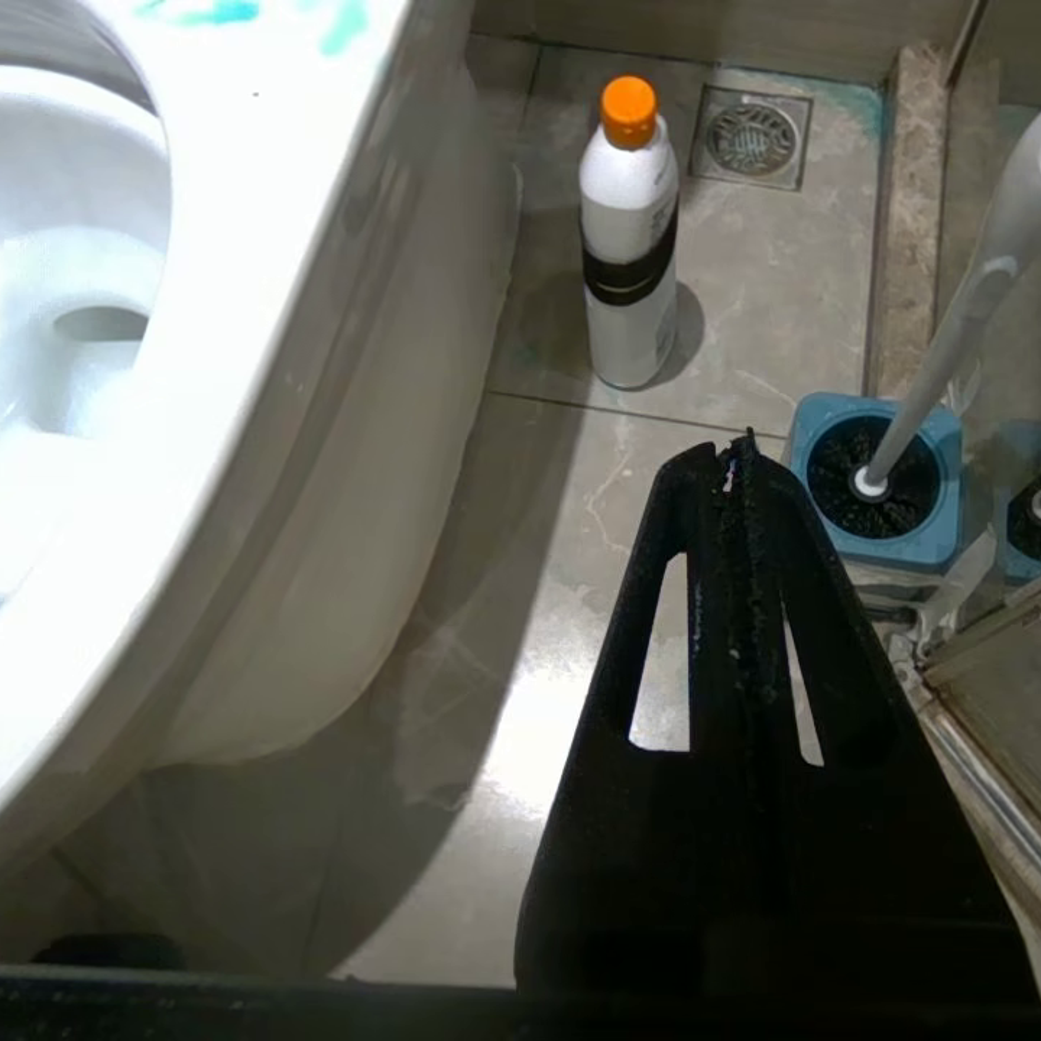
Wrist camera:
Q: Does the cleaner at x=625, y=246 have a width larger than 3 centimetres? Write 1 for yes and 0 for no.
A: 1
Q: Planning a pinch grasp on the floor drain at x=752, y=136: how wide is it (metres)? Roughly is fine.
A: Around 0.10 metres.
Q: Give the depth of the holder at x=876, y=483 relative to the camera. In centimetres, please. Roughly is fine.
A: Around 56 centimetres.
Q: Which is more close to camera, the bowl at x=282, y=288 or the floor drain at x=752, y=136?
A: The bowl.
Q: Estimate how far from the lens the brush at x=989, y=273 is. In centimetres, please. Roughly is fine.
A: Around 35 centimetres.
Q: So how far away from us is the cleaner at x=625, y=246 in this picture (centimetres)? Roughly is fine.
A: Around 58 centimetres.
